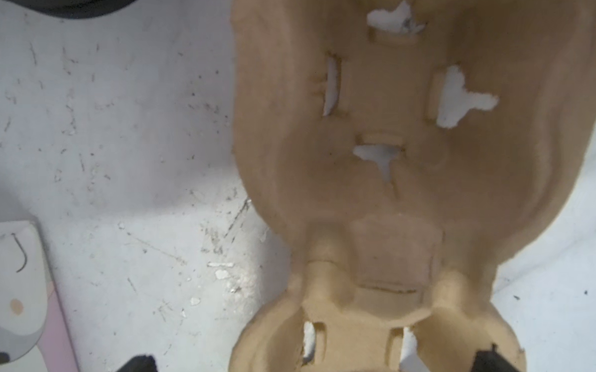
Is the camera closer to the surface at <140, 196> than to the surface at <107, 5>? No.
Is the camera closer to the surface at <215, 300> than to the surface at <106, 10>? No.
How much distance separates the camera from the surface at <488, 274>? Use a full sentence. Looking through the camera, the surface at <488, 274> is about 10 cm away.
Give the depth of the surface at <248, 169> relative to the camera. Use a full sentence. In camera coordinates, the surface at <248, 169> has a depth of 10 cm.
